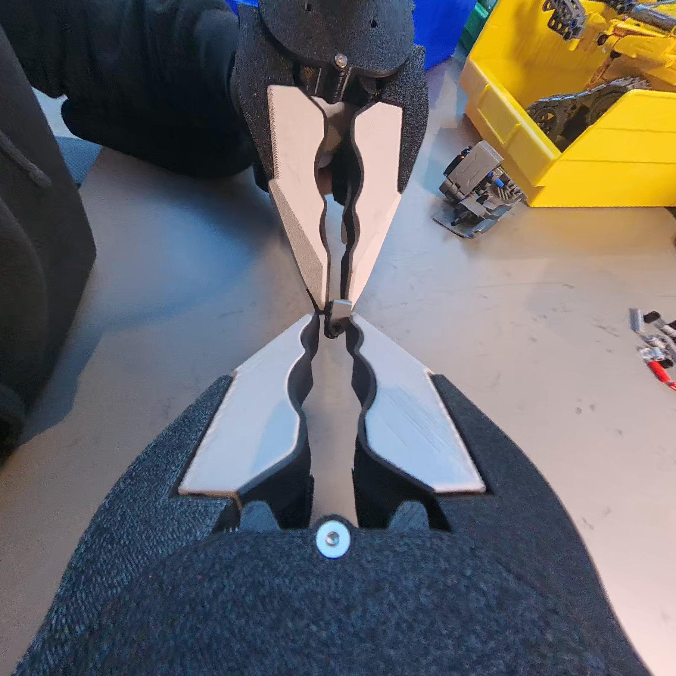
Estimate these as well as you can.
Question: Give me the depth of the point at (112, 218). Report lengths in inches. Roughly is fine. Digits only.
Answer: 9

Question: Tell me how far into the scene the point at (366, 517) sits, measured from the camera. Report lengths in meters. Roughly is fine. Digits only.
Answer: 0.15

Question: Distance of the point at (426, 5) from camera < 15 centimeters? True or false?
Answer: False

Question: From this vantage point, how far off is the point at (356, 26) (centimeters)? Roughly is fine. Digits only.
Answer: 14

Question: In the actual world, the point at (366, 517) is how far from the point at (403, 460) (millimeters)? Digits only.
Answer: 105

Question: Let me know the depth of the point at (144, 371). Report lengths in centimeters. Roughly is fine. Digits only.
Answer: 18

